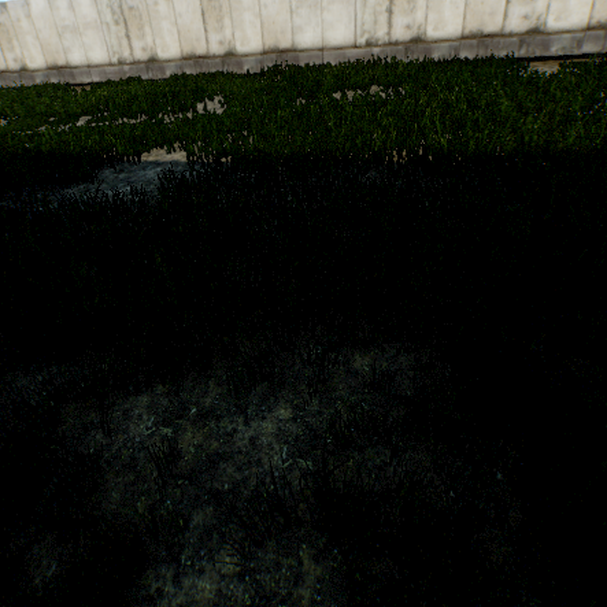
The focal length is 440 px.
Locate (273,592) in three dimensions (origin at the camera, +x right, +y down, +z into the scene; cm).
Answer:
(-16, 141, 230)

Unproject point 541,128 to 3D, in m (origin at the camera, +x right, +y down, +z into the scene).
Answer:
(3.81, -2.85, 7.13)

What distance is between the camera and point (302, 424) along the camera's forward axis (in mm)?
3105

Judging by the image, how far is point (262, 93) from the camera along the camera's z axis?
12.9m

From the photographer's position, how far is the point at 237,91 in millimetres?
13546

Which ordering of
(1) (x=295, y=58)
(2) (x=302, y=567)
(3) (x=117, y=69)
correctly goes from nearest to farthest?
(2) (x=302, y=567)
(1) (x=295, y=58)
(3) (x=117, y=69)

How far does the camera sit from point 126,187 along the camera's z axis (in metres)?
7.26

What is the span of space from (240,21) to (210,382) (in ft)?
56.8

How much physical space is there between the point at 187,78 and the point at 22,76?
32.1 ft

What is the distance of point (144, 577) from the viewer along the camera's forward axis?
92.8 inches

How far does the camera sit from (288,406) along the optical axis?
3234 millimetres

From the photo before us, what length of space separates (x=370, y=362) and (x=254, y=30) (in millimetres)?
17049

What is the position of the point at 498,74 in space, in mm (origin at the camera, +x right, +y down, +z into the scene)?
(5288, -6292, 11889)

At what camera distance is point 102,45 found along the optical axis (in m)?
17.9

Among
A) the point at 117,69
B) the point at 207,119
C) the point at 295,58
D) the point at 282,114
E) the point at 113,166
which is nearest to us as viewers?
the point at 113,166

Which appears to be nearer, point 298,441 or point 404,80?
point 298,441

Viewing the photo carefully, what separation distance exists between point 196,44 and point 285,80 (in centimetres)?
621

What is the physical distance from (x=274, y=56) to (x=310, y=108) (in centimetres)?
845

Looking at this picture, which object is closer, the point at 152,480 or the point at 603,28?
the point at 152,480

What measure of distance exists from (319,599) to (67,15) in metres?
23.2

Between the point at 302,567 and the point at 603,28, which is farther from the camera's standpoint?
the point at 603,28

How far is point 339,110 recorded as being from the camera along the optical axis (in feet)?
31.8

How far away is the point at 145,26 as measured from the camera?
17.0m
